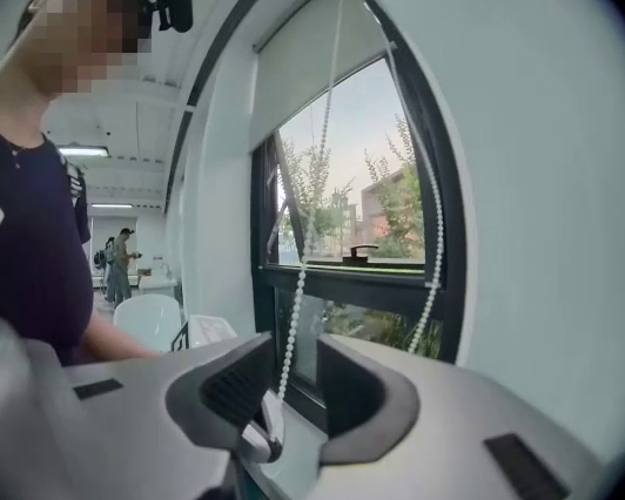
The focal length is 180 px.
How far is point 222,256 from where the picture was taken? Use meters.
Estimated at 0.71 meters.
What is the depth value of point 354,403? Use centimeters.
7 centimeters.
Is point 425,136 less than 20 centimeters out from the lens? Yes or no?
No.
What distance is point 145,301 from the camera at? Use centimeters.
That's 146 centimeters.
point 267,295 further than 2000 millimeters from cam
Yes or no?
No.
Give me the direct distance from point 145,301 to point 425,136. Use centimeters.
Approximately 257 centimeters.
